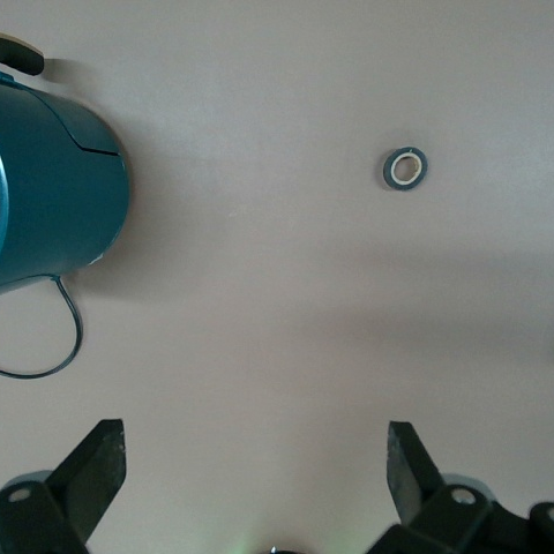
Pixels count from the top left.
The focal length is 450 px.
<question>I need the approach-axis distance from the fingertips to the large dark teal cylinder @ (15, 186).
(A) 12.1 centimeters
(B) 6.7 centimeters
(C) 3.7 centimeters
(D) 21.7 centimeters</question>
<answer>(D) 21.7 centimeters</answer>
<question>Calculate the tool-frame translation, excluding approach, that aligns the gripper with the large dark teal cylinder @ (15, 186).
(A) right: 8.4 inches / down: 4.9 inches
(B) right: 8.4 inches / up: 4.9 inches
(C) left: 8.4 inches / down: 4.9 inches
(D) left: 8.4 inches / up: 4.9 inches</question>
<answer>(D) left: 8.4 inches / up: 4.9 inches</answer>
